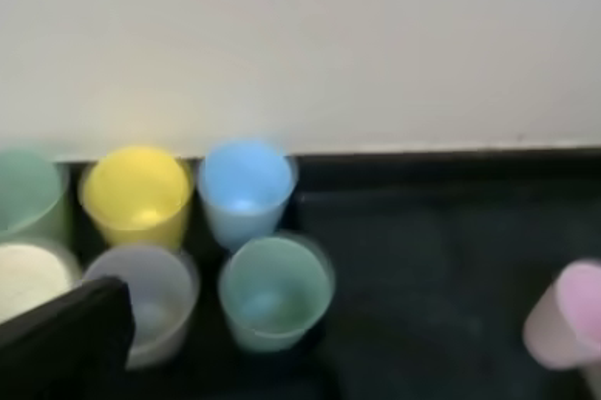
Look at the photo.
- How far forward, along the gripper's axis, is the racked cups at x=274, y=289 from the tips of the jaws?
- 229mm along the approach axis.
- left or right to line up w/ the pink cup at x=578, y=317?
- It's right for the pink cup at x=578, y=317.
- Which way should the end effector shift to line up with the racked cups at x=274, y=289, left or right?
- I'm going with left.
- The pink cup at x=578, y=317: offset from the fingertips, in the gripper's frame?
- Using the gripper's own axes, the move from the fingertips to the pink cup at x=578, y=317 is 182mm to the right, 230mm down and 259mm forward.
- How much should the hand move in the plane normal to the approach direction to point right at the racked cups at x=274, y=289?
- The gripper should go 68mm to the left and 187mm down.
